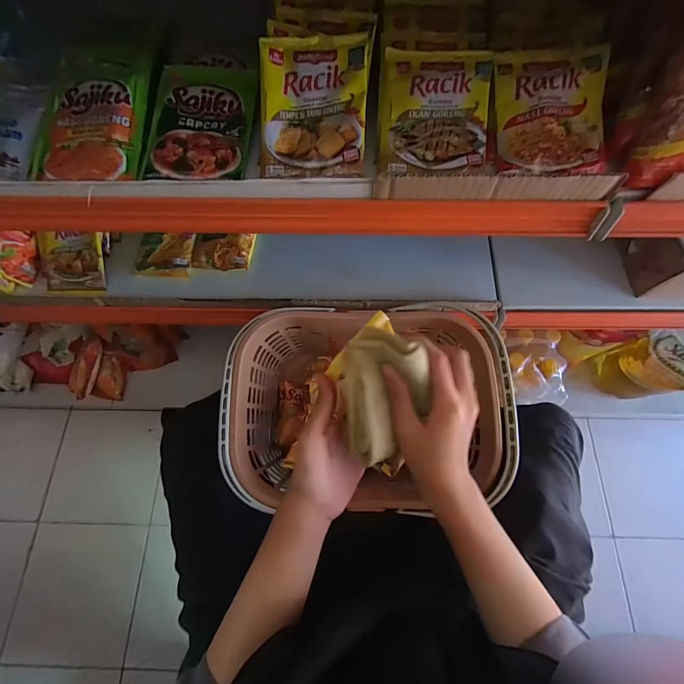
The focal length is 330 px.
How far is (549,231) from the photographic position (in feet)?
1.09

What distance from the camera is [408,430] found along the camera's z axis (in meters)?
0.28

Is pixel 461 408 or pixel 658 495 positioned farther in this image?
pixel 658 495

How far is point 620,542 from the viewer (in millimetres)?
1003

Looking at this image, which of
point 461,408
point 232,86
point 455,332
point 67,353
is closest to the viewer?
point 461,408

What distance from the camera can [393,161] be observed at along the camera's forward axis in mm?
318

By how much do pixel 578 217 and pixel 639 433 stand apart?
1.03m

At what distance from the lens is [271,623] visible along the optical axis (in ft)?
0.88

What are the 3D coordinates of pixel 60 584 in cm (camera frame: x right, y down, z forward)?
(-81.9, 70.6, 97.3)

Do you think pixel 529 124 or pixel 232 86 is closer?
pixel 529 124

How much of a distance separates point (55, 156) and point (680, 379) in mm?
1114

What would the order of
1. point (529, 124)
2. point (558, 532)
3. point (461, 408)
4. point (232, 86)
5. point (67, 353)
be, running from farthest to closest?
1. point (67, 353)
2. point (558, 532)
3. point (232, 86)
4. point (529, 124)
5. point (461, 408)

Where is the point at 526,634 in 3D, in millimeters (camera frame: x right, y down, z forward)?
(143, 228, 260)

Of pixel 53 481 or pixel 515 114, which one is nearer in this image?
pixel 515 114

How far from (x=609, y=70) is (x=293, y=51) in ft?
0.99

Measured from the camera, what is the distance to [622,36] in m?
0.31

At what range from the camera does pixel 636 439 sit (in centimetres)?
100.3

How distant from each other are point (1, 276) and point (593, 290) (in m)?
1.00

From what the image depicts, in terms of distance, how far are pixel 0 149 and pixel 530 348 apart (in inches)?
34.76

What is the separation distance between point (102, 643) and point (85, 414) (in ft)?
2.33

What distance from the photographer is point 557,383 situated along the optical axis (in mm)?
698

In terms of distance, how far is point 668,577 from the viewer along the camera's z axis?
924mm

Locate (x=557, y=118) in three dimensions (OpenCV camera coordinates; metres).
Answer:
(0.198, -0.206, 0.307)
